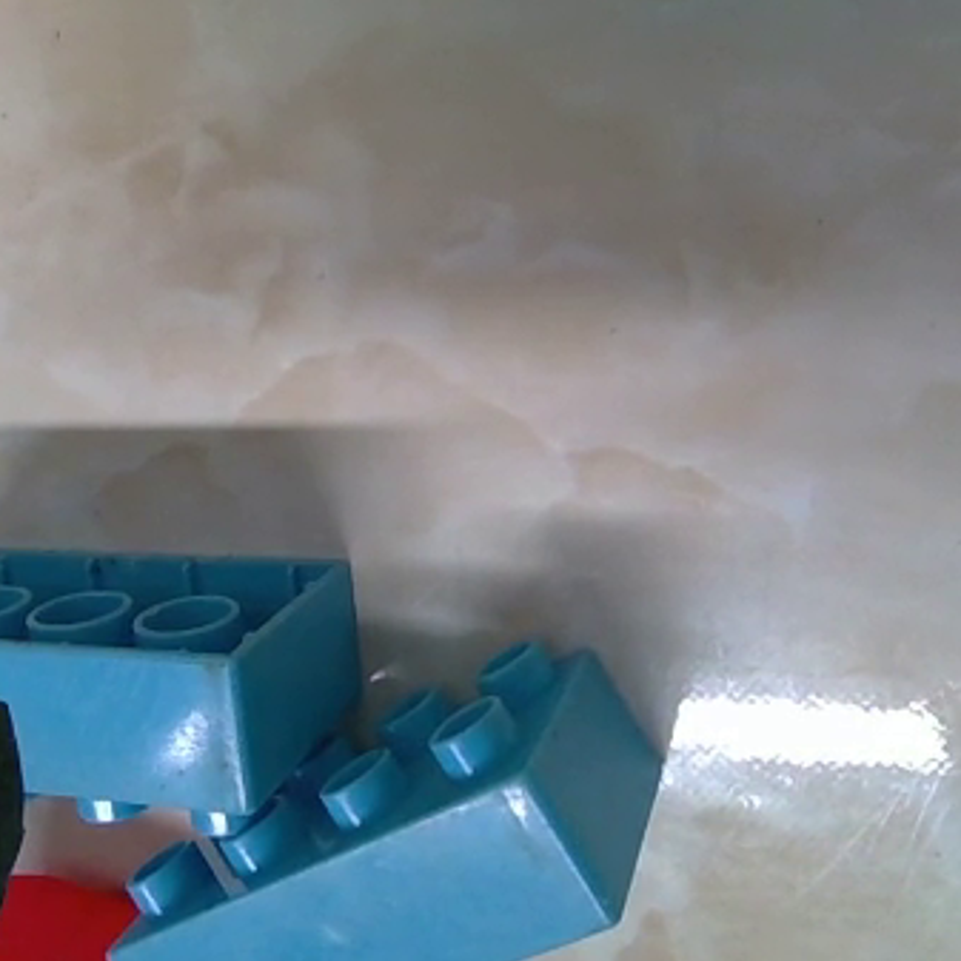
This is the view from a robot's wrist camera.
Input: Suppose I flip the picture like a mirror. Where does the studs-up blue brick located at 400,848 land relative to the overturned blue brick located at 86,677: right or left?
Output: Left.
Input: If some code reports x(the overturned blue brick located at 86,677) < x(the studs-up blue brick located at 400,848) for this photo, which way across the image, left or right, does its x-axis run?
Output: Right.
